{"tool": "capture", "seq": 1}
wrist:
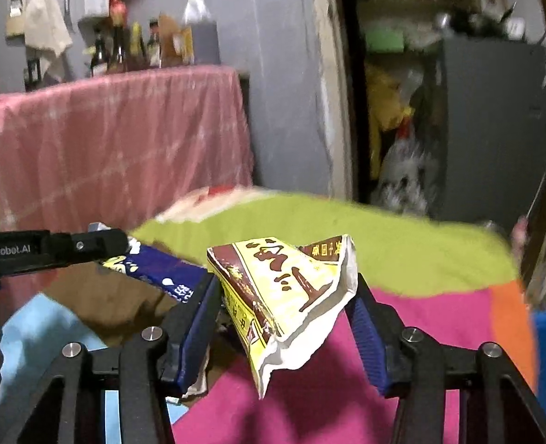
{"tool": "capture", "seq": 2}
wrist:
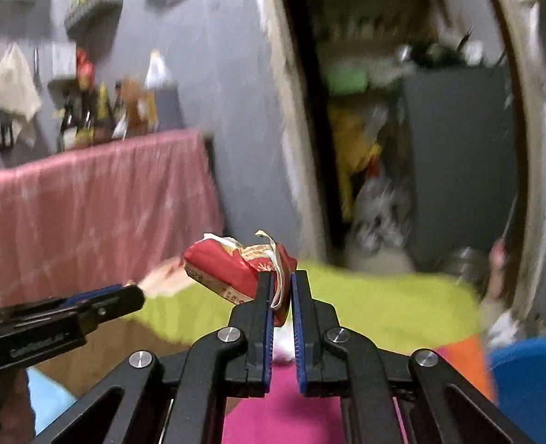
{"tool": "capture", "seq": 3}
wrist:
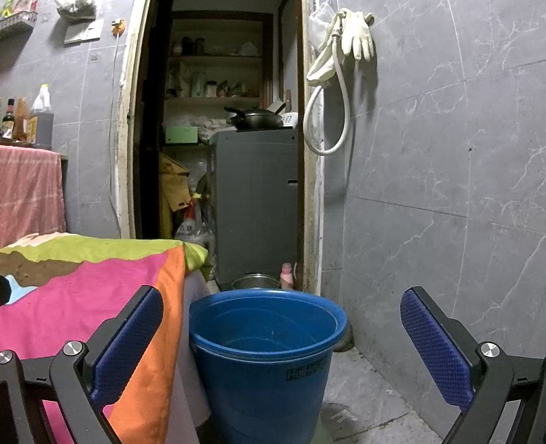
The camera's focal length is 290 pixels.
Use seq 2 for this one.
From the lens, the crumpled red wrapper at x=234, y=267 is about 13.1 cm away.
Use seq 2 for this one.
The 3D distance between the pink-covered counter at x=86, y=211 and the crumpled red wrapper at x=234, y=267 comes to 37.5 cm.
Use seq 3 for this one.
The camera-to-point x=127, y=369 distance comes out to 7.8 cm.
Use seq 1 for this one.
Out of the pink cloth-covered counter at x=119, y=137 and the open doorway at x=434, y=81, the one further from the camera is the open doorway.
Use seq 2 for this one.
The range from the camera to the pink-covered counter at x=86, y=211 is 38.1 cm.
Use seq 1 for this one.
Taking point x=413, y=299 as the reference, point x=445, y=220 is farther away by 79.6 cm.
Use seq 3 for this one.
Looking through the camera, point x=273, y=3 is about 184.9 cm away.
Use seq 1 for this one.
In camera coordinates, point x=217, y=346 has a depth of 19.0 cm.
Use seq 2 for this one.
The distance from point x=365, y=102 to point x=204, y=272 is 178.1 cm.
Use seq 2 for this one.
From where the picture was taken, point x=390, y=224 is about 145.5 cm away.
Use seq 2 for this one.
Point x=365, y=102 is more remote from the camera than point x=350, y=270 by 30.7 cm.
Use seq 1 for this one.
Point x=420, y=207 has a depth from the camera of 131.6 cm.
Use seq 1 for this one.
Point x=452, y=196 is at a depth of 93.7 cm.
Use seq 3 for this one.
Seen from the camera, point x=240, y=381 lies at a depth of 34.1 cm.
